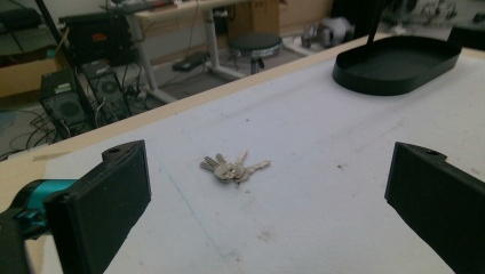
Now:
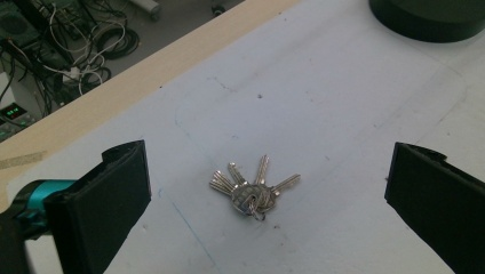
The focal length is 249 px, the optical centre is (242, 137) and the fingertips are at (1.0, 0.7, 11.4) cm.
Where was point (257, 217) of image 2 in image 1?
[233, 184]
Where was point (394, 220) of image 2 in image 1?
[344, 191]
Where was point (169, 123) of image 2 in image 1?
[178, 132]
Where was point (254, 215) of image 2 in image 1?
[230, 183]
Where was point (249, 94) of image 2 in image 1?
[240, 118]
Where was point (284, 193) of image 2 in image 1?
[257, 172]
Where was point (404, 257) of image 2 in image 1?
[351, 214]
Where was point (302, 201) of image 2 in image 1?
[270, 177]
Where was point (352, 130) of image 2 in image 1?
[314, 139]
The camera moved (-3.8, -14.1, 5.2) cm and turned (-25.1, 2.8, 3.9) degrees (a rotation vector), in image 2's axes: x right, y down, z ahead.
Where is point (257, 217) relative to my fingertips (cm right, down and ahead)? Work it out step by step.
In image 1: (233, 184)
Lens distortion: small
Without the rotation = (233, 184) rotated by (25.1, -2.8, -3.9) degrees = (220, 74)
Disparity in y = 74 - 217 = -143 px
Pixels from centre = 74 - 137 = -63 px
Depth = (focal length * move down - pixels from centre * move ahead) / disparity = (249 * (-14.1) - (-63) * 5.2) / (-143) = (-3510.9 - (-327.6)) / (-143) = -3183.3 / (-143) = 22.3 cm
Right of the camera = (x - centre x) * depth / focal length = (257 - 242) * 22.3 / 249 = 1.3 cm
Down from the camera = (y - centre y) * depth / focal length = (217 - 137) * 22.3 / 249 = 7.2 cm
From the fingertips = (right, down, depth) - fingertips = (1.3, 7.2, 22.3) - (1.0, 0.7, 11.4) = (0.3, 6.5, 10.9) cm
Is that point where the fingertips would close? no
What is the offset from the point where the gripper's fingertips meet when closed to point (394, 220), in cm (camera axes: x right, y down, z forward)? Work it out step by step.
In image 1: (344, 191)
Lens distortion: small
Without the rotation = (344, 191) rotated by (25.1, -2.8, -3.9) degrees = (330, 74)
Disparity in y = 74 - 220 = -146 px
Pixels from centre = 74 - 137 = -63 px
Depth = (focal length * move down - pixels from centre * move ahead) / disparity = (249 * (-14.1) - (-63) * 5.2) / (-146) = (-3510.9 - (-327.6)) / (-146) = -3183.3 / (-146) = 21.8 cm
Right of the camera ≈ 13.4 cm
Down from the camera ≈ 7.4 cm
From the fingertips = (right, down, depth) - fingertips = (13.4, 7.4, 21.8) - (1.0, 0.7, 11.4) = (12.4, 6.7, 10.4) cm
Is that point where the fingertips would close? no
